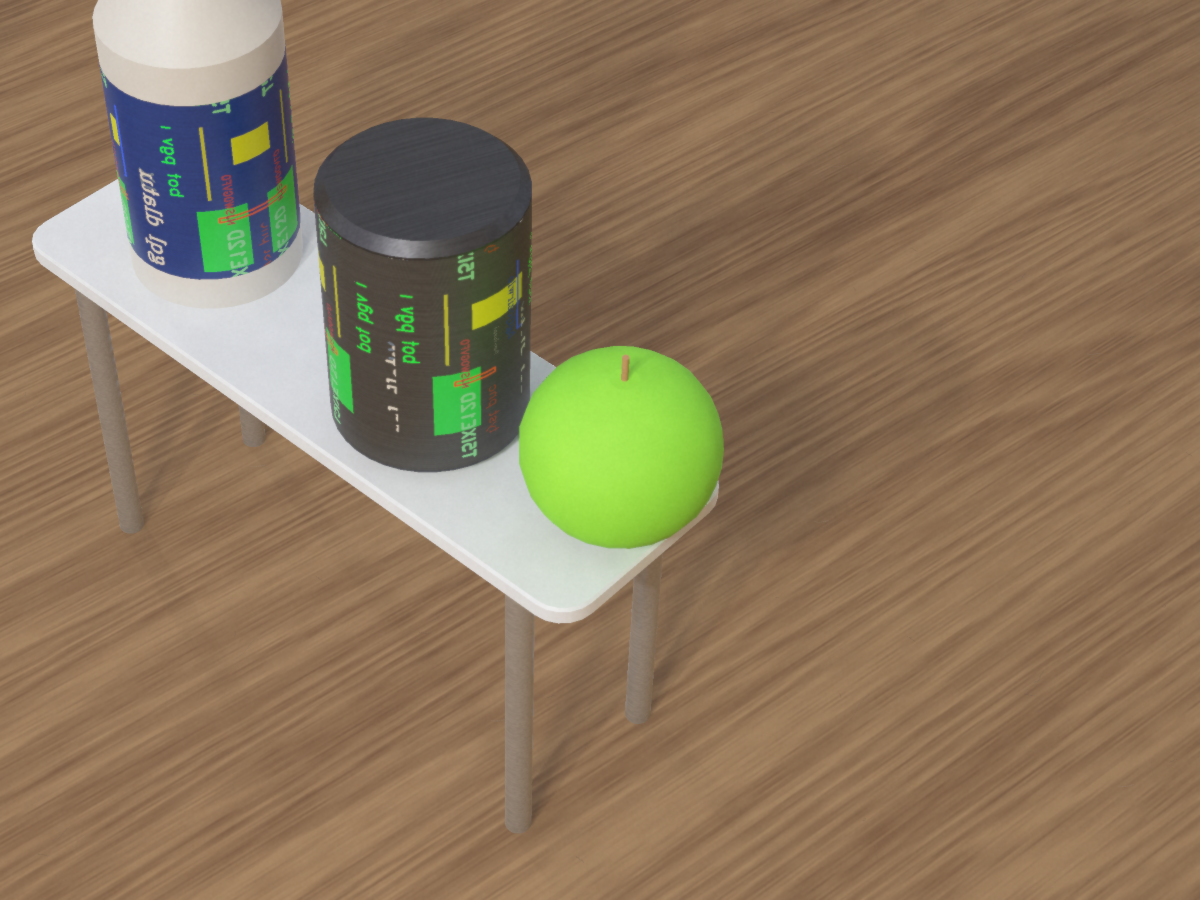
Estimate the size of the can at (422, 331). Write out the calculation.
True size: about 12.6 cm
Edge pixels: (422, 118), (422, 471)
Size in the image = 471 - 118 = 353 px
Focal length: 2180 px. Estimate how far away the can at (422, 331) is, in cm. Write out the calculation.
Distance from the camera = focal length * true size / size in the image = 2180 * 12.6 / 353 = 77.8 cm
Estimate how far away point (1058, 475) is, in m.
1.020
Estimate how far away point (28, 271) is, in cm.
109.7
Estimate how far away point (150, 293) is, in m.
0.854
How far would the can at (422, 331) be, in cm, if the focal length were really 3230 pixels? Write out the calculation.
Distance from the camera = focal length * true size / size in the image = 3230 * 12.6 / 353 = 115.3 cm
